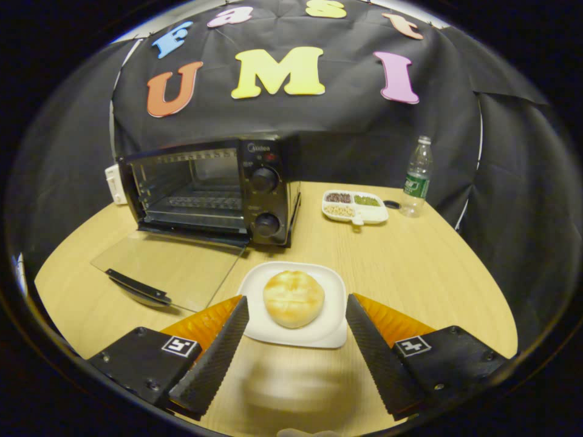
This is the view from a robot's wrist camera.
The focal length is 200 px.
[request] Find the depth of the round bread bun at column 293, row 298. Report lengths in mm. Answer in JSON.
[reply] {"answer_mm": 200}
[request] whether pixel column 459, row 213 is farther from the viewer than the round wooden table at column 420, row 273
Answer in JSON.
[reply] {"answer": true}
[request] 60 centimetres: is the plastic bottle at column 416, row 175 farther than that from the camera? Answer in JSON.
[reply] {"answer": false}
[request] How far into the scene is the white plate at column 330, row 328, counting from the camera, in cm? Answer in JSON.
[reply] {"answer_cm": 20.1}
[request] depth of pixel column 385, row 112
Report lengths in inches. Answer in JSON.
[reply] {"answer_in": 22.4}
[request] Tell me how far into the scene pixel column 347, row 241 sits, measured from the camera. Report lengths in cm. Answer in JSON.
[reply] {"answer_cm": 36.9}
